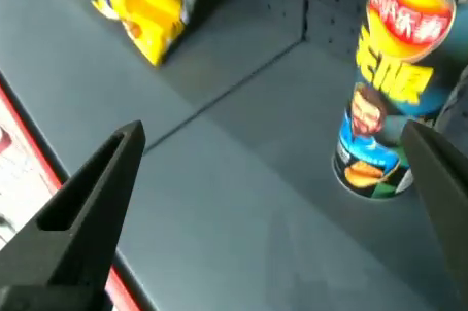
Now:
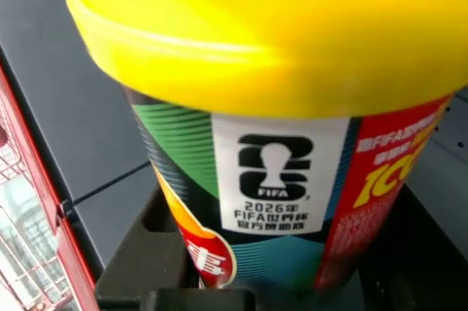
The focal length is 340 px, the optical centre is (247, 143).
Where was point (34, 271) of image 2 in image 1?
hidden
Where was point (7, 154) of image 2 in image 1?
[14, 156]
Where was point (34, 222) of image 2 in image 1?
hidden
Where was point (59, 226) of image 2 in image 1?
hidden
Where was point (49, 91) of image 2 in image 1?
[43, 93]
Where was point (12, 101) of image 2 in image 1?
[10, 107]
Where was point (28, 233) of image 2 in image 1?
hidden
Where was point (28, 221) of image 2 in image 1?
hidden
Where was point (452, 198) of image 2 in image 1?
hidden
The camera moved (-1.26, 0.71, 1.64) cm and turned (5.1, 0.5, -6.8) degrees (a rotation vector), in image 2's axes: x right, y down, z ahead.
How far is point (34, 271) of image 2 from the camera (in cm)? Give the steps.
In image 1: hidden, so can't triangulate
Depth: about 112.6 cm
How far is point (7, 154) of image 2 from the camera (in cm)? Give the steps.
In image 1: (14, 156)
Lens distortion: small
Without the rotation = (14, 156) rotated by (-5.1, -0.5, 6.8) degrees = (7, 158)
Parallax in y = 158 - 154 = 4 px, too small to triangulate
Depth: about 66.9 cm
